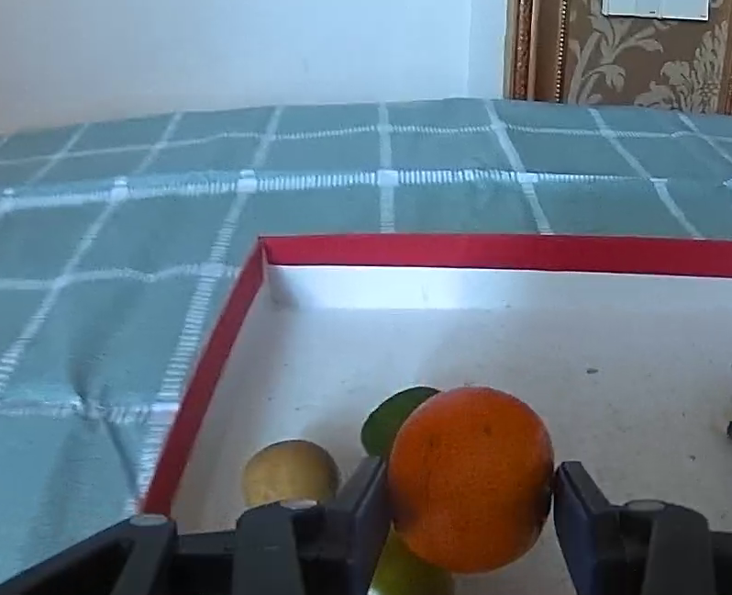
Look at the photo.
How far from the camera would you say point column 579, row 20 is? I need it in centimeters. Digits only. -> 75.4
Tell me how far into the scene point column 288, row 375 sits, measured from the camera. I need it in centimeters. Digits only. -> 27.1
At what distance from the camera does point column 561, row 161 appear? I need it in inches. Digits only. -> 18.0
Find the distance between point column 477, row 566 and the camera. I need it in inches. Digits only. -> 5.2
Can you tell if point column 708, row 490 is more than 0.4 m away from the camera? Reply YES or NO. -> NO
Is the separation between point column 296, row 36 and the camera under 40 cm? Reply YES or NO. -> NO
